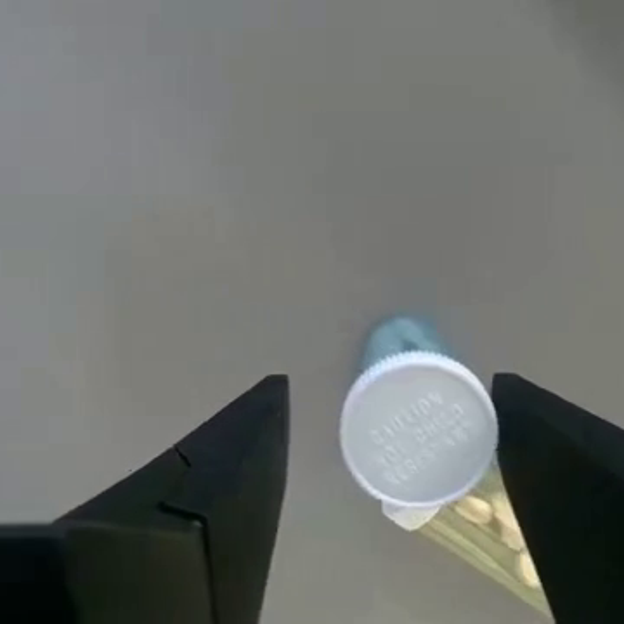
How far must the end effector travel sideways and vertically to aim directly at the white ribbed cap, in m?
0.002 m to the right / 0.004 m down.

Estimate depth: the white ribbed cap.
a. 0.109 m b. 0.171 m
a.

